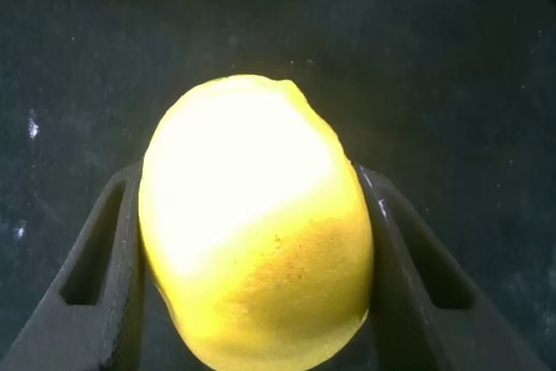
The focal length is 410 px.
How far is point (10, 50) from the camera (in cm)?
12.6
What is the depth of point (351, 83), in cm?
12.5
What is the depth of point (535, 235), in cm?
13.3
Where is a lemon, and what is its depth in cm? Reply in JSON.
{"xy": [254, 219], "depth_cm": 9.5}
